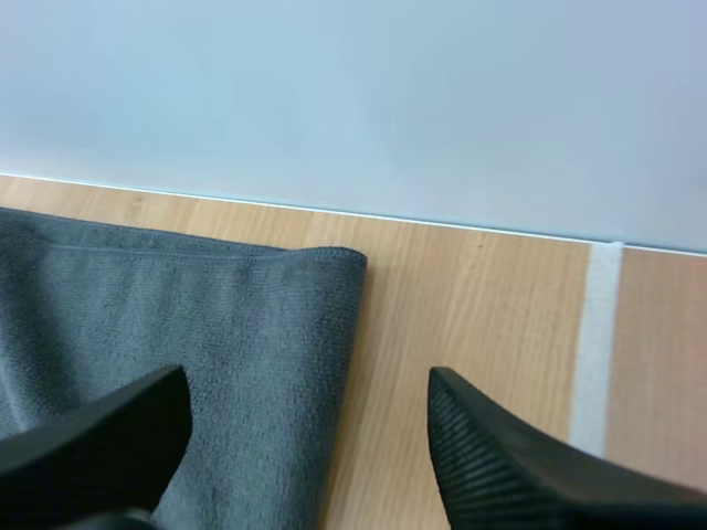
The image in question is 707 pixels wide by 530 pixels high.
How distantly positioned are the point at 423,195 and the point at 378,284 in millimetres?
48

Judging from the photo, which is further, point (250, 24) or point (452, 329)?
point (452, 329)

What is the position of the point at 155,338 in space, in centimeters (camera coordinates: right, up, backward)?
(-11.2, -3.9, -23.5)

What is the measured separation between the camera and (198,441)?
0.673ft

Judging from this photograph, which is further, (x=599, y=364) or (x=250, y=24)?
(x=599, y=364)

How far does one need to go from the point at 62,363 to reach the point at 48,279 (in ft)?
0.214

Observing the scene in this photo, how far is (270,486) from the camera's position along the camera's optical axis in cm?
18.7

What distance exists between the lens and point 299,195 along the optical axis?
0.749 ft

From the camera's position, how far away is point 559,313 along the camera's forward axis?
0.591ft

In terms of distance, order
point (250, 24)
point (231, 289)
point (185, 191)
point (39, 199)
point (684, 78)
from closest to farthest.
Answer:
point (684, 78), point (250, 24), point (231, 289), point (185, 191), point (39, 199)

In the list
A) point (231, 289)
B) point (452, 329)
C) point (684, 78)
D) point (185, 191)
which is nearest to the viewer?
point (684, 78)

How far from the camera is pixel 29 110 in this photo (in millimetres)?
217

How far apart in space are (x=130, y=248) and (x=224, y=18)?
0.187 meters

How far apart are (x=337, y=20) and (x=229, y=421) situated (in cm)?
17.6

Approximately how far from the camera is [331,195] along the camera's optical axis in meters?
0.217

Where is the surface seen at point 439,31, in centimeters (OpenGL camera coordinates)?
(2.1, 6.0, -10.8)

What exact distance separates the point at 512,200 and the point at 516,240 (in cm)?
2.9

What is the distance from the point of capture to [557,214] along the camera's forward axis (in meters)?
0.176

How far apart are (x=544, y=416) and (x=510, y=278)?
5.9 centimetres

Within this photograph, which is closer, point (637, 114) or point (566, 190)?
point (637, 114)

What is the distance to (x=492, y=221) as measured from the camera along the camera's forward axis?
7.74 inches

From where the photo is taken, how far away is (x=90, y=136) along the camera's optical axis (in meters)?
0.228

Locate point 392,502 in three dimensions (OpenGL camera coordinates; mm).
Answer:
(14, -95, -172)
